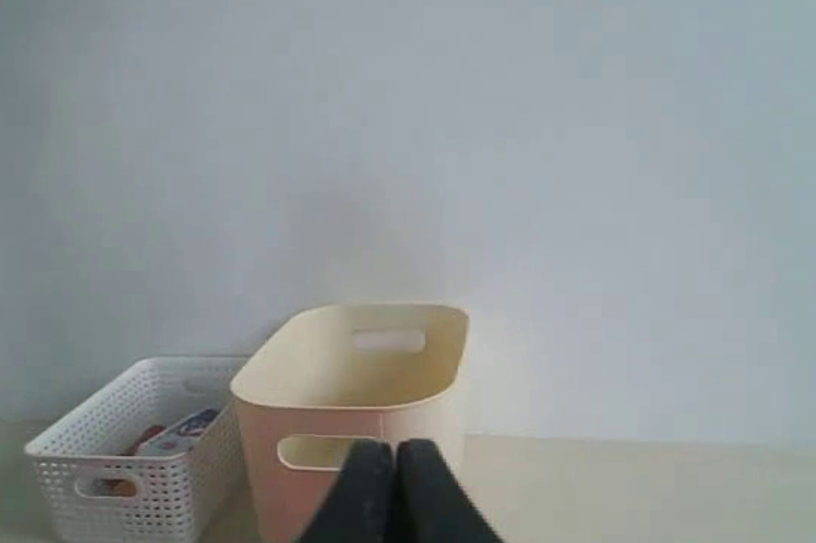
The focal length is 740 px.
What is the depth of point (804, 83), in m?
0.605
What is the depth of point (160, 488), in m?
0.593
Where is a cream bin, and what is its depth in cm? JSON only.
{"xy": [351, 409], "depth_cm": 51.6}
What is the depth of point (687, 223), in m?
0.659
